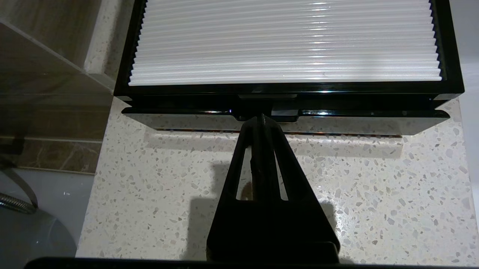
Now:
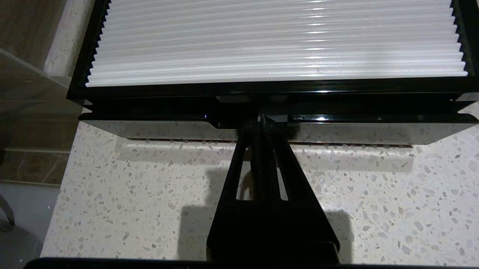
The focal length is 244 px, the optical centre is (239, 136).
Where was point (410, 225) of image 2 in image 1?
[395, 201]
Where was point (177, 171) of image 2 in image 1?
[198, 156]
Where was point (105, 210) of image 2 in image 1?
[136, 189]
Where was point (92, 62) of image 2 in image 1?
[133, 65]
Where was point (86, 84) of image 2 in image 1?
[128, 83]
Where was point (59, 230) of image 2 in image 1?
[97, 206]
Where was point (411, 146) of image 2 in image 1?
[399, 136]
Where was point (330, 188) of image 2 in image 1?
[330, 171]
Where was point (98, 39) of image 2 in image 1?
[137, 44]
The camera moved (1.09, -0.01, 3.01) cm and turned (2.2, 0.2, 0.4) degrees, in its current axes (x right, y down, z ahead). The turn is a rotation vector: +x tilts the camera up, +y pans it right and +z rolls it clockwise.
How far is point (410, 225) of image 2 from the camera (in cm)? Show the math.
In image 1: (395, 201)
Lens distortion: small
With the camera's turn undone = (395, 201) rotated by (-2.2, -0.2, -0.4) degrees = (396, 210)
Parallax in y = 210 - 225 = -15 px
Pixels from centre = 210 - 136 = 74 px
Depth = (focal length · move down - pixels from centre · move ahead) / parallax = (244 · (-0.01) - 74 · 3.01) / (-15) = (-2.44 - 222.74) / (-15) = -225.18 / (-15) = 15.0 cm
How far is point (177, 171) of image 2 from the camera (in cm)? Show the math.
In image 1: (198, 156)
Lens distortion: small
With the camera's turn undone = (198, 156) rotated by (-2.2, -0.2, -0.4) degrees = (197, 166)
Parallax in x = 197 - 177 = 20 px
Pixels from centre = 197 - 239 = -42 px
Depth = (focal length · move right - pixels from centre · move ahead) / parallax = (244 · 1.09 - (-42) · 3.01) / 20 = (265.96 - (-126.42)) / 20 = 392.38 / 20 = 19.6 cm
